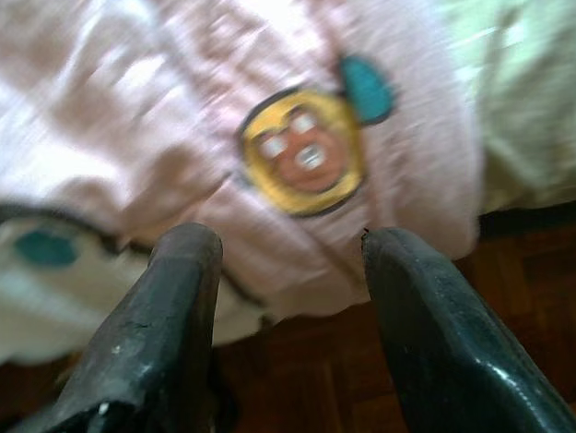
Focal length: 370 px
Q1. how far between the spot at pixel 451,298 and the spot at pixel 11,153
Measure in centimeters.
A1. 20.9 centimeters.

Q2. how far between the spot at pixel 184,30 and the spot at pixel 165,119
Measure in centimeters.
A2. 5.6 centimeters.

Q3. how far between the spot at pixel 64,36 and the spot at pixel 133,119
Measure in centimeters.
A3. 5.8 centimeters.

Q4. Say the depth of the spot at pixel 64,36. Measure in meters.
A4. 0.194 meters.

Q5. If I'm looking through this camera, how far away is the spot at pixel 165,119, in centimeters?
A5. 19.8 centimeters.

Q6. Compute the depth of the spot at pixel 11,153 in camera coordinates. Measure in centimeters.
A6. 18.1 centimeters.

